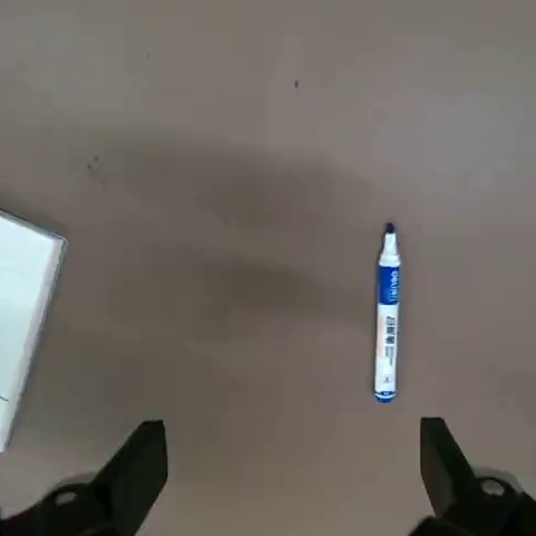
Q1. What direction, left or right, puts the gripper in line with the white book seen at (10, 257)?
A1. Left

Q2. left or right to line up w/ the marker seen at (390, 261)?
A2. Right

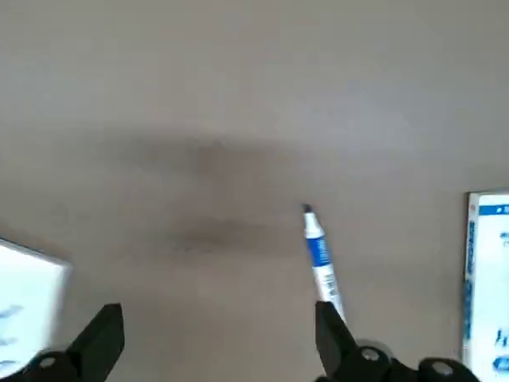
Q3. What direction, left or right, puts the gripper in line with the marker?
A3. Right

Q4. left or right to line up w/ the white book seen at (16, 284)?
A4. Left

